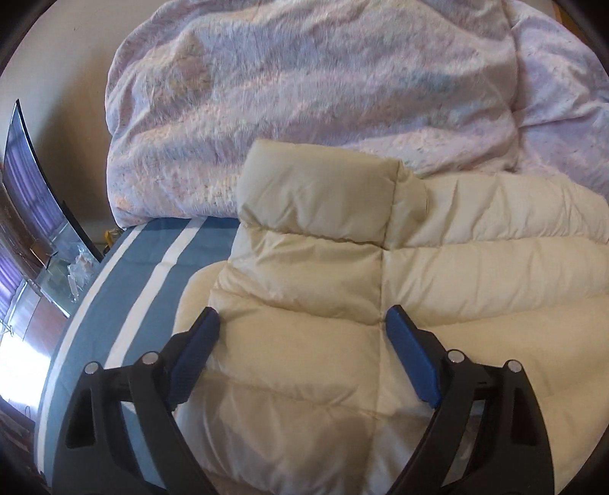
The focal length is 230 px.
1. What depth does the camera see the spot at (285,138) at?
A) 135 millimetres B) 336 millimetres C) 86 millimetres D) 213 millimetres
D
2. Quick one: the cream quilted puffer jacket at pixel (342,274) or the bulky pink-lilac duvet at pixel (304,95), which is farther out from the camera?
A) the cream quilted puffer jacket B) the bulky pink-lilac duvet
B
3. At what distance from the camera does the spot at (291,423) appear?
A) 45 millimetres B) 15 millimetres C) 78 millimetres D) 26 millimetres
C
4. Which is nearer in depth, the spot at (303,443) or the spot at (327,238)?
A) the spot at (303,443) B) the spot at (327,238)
A
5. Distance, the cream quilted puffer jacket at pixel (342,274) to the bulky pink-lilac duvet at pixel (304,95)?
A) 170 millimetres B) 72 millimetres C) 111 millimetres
A
